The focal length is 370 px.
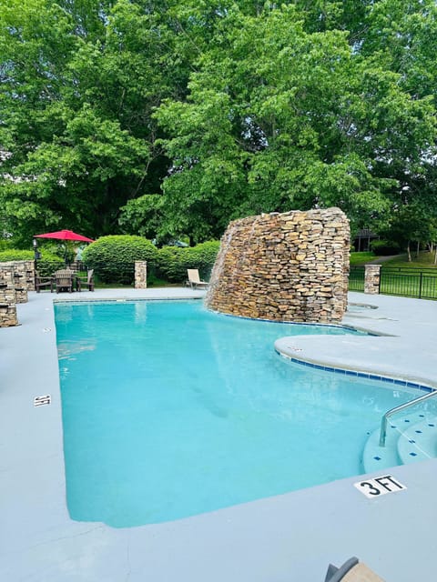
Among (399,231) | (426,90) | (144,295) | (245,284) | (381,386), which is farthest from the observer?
(399,231)

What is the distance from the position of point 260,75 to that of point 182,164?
622cm

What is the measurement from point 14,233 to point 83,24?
12.2m

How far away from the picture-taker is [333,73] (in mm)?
15102

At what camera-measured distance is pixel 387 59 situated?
16078mm

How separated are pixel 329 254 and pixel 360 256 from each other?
25.8 m

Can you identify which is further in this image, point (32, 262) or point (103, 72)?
point (103, 72)

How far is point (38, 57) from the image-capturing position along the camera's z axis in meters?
19.0

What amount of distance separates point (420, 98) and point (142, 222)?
14.8 metres

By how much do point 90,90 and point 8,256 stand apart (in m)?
9.14

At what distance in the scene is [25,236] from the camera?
66.4ft

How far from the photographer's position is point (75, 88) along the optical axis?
64.4 ft

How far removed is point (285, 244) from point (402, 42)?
1411 centimetres

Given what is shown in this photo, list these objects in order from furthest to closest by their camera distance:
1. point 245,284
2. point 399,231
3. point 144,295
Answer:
point 399,231, point 144,295, point 245,284

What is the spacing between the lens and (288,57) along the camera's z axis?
1444 cm

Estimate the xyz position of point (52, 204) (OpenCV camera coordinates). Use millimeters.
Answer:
(-9121, -4773, 20422)

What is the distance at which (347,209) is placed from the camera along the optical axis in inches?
658

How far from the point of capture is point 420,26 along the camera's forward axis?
15609 mm

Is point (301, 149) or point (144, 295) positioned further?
point (301, 149)

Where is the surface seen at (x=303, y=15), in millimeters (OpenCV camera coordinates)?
(3844, -12435, 16797)

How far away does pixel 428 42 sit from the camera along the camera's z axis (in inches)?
627

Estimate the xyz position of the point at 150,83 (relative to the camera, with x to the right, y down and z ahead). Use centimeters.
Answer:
(-357, -1096, 1959)

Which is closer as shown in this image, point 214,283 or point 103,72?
point 214,283
